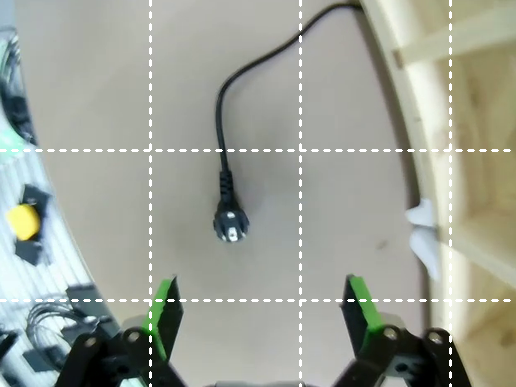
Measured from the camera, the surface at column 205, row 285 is 337 mm away.
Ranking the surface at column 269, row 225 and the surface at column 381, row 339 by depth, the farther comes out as the surface at column 269, row 225.
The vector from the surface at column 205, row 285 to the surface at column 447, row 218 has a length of 281 mm.
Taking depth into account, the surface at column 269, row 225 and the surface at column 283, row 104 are 133 mm apart.
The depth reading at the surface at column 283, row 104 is 307 mm.
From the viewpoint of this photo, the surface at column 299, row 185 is 324 mm away.
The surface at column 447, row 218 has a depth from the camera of 270 mm.
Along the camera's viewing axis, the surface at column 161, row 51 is 287 mm out.
